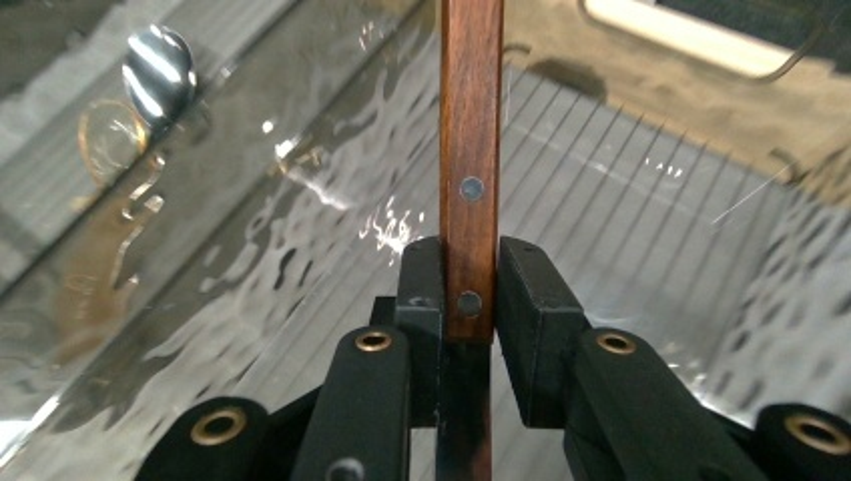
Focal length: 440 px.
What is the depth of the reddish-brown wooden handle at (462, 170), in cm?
9.1
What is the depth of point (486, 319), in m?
0.090
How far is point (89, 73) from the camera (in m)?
0.245
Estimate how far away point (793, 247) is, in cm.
17.3
